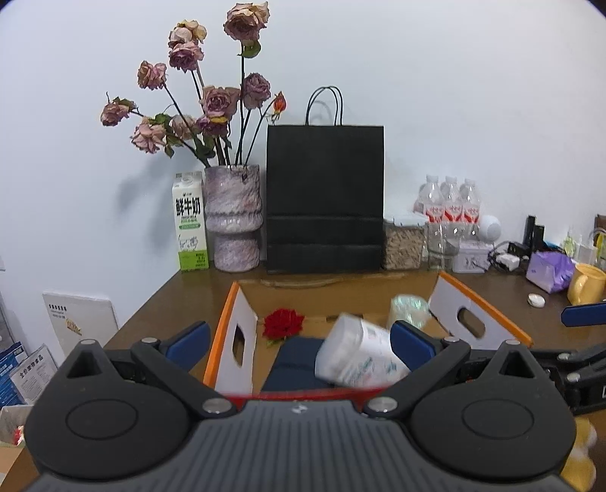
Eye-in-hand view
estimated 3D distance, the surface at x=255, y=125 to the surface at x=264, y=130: 2.7cm
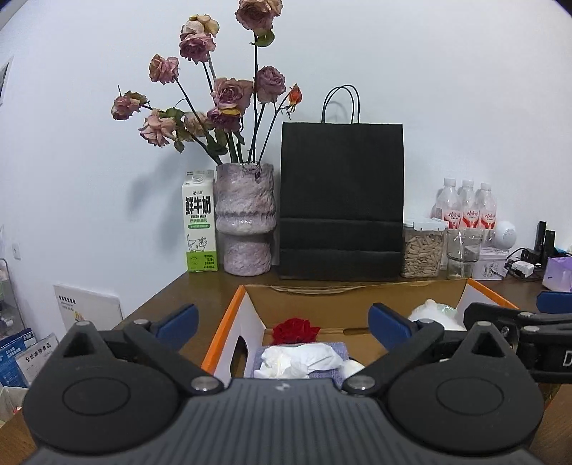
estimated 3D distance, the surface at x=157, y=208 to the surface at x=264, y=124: 37.6cm
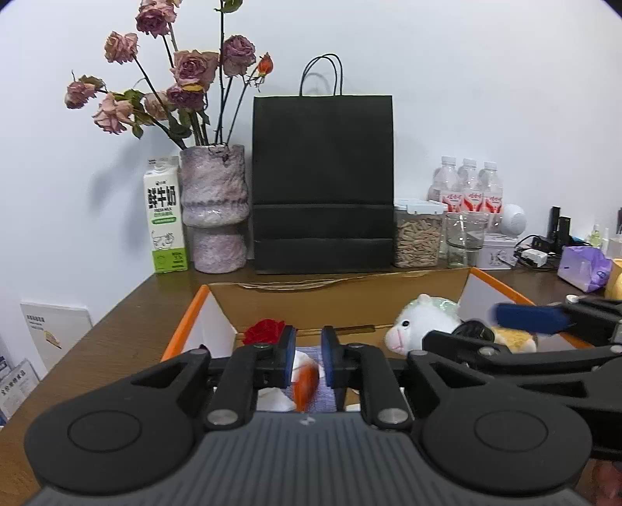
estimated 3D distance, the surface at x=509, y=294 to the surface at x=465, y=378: 25.8cm
